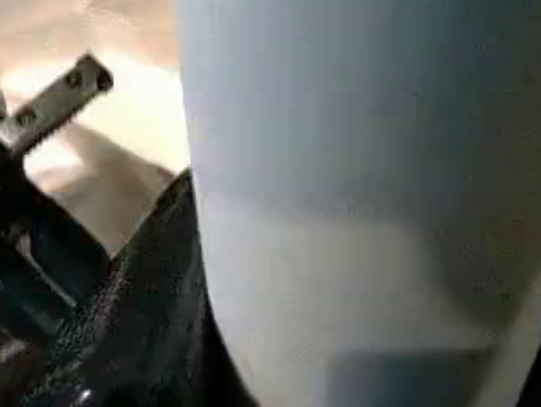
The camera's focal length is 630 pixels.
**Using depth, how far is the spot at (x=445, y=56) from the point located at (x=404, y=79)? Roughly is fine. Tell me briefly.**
Roughly 4 millimeters in a straight line.

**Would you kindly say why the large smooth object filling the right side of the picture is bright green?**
It isn't bright green; it is a pale greyish white.

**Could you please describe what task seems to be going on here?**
The gripper seems to be approaching or handling a large, smooth object, though the exact task isn't clear.

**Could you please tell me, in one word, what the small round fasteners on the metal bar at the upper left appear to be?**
Screws

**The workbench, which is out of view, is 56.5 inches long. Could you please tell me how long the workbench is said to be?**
The workbench is said to be 56.5 inches long.

